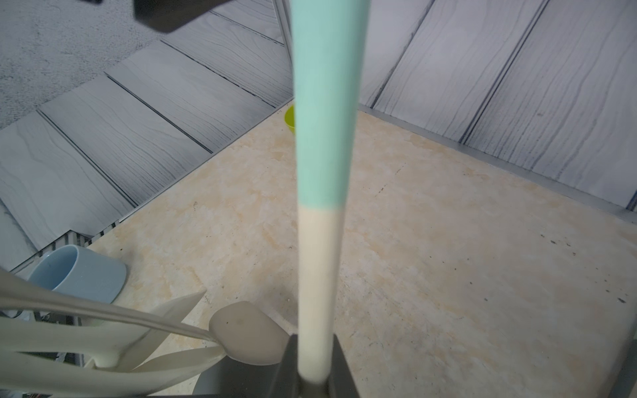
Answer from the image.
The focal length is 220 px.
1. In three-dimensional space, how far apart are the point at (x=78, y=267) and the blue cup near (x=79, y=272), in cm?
approx. 0.7cm
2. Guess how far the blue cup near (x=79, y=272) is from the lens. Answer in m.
approx. 0.353m
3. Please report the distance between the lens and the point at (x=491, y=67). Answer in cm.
approx. 33.8cm
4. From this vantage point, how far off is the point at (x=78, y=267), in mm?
approx. 352mm
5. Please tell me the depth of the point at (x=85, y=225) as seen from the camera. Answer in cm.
approx. 52.9cm
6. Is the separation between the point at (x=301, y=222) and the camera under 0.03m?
no
